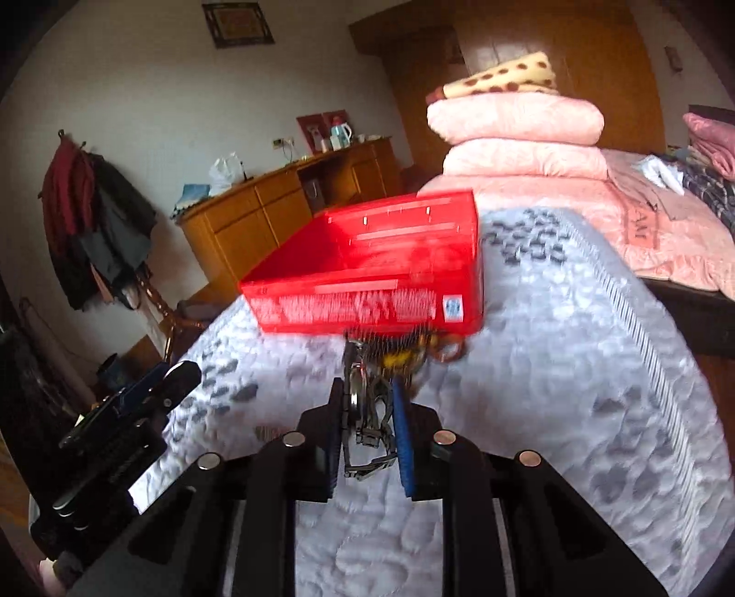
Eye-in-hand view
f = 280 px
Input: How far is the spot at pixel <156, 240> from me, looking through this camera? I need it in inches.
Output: The depth is 57.9 in.
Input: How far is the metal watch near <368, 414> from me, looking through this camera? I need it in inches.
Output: The depth is 4.2 in.
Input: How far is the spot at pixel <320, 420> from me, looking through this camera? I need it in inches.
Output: The depth is 3.5 in.
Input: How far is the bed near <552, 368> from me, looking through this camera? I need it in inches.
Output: The depth is 6.5 in.
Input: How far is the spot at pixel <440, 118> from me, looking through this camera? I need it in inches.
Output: The depth is 33.4 in.
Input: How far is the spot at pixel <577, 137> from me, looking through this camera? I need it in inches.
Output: The depth is 24.2 in.
